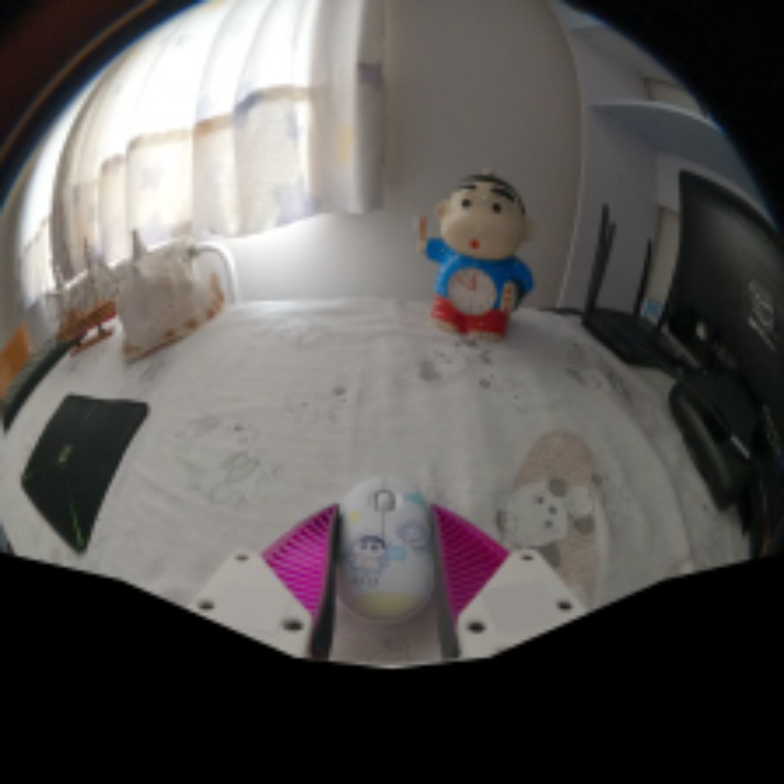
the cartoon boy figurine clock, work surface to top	20.4cm
